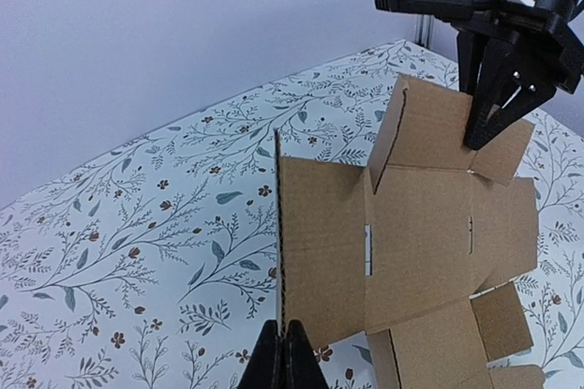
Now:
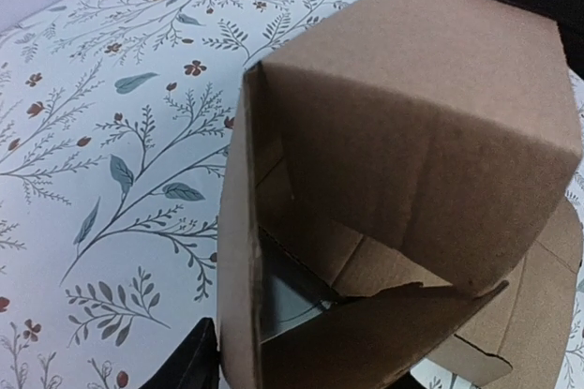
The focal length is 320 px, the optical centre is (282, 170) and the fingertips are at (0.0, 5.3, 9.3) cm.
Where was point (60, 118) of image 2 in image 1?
[182, 214]
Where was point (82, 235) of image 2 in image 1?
[192, 281]
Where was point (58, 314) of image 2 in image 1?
[173, 317]
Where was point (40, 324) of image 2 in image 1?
[162, 322]
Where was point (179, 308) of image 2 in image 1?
[238, 321]
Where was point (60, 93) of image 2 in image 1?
[181, 197]
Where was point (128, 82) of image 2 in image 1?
[224, 197]
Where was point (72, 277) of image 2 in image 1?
[185, 301]
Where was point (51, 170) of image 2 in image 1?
[176, 244]
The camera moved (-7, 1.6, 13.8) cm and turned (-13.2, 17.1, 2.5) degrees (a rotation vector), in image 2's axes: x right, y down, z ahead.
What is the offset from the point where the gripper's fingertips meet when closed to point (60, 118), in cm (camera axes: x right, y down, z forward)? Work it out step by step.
In image 1: (182, 214)
Lens distortion: too large to triangulate
Estimated depth ≈ 18.3 cm
Right of the camera ≈ -15.4 cm
Down from the camera ≈ -3.6 cm
Offset = (right, down, depth) − fingertips = (-15.4, -3.6, 18.3) − (0.0, 5.3, 9.3) = (-15.4, -8.9, 9.0) cm
Between the fingers? no
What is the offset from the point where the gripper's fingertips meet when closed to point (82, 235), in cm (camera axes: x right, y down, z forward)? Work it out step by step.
In image 1: (192, 281)
Lens distortion: too large to triangulate
Estimated depth ≈ 14.4 cm
Right of the camera ≈ -10.6 cm
Down from the camera ≈ 3.5 cm
Offset = (right, down, depth) − fingertips = (-10.6, 3.5, 14.4) − (0.0, 5.3, 9.3) = (-10.6, -1.8, 5.1) cm
Between the fingers? no
